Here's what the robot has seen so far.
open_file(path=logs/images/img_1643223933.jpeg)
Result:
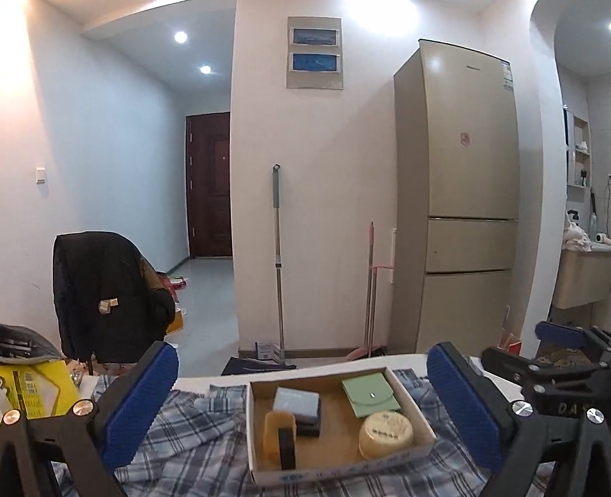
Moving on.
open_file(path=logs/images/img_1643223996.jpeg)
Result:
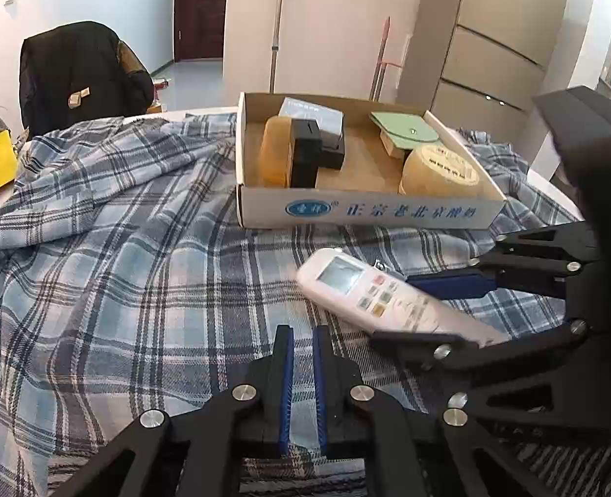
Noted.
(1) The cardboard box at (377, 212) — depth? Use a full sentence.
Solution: Along the camera's viewing axis, the cardboard box at (377, 212) is 22.2 centimeters out.
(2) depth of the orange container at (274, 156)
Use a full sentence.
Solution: From the lens, the orange container at (274, 156) is about 24.4 centimeters away.
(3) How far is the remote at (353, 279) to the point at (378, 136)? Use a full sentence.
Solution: As the crow flies, the remote at (353, 279) to the point at (378, 136) is 24.7 centimeters.
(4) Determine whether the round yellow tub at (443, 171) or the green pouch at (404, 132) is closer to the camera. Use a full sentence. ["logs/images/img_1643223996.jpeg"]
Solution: When the round yellow tub at (443, 171) and the green pouch at (404, 132) are compared by distance to the camera, the closer is the round yellow tub.
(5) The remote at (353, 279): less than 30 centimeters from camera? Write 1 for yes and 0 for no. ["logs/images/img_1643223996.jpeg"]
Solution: 1
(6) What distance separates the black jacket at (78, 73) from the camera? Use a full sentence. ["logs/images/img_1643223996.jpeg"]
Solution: The distance between the lens and the black jacket at (78, 73) is 81.3 centimeters.
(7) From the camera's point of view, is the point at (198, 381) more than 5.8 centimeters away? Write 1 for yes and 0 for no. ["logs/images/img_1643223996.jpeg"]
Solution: 1
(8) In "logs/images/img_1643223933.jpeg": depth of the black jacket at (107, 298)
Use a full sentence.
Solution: The camera sees the black jacket at (107, 298) at a depth of 119.8 centimeters.
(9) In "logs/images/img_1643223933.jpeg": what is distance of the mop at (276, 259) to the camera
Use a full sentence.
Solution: The picture puts the mop at (276, 259) at a depth of 168.4 centimeters.
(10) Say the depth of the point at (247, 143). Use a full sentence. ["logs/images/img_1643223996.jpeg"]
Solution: The estimated depth of the point at (247, 143) from the camera is 29.5 centimeters.
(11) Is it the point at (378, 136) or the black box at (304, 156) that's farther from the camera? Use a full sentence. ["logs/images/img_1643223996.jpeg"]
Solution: Comparing the black box at (304, 156) and the point at (378, 136), the more distant object is the point at (378, 136).
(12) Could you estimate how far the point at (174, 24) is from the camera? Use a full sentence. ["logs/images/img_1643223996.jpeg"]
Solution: The point at (174, 24) lies at roughly 294.1 centimeters from the camera.
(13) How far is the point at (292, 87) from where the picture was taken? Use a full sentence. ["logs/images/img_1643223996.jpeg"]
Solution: Measured from the camera, the point at (292, 87) is 143.1 centimeters away.
